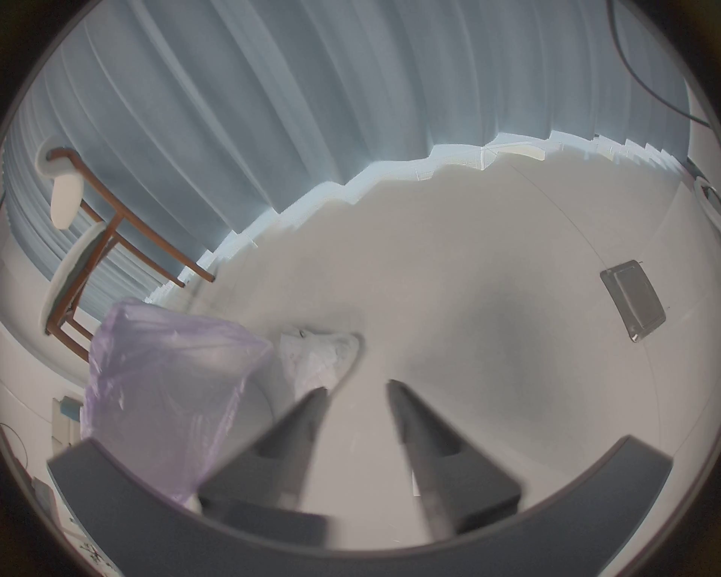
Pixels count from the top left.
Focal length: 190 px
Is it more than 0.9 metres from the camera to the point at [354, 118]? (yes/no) No
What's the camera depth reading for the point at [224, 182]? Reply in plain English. I'd estimate 0.492 metres.
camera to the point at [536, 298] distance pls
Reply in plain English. I'd estimate 0.206 metres.
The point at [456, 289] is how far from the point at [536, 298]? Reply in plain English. Around 0.114 metres, point to point.
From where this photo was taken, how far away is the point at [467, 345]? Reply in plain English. Estimated at 0.216 metres.
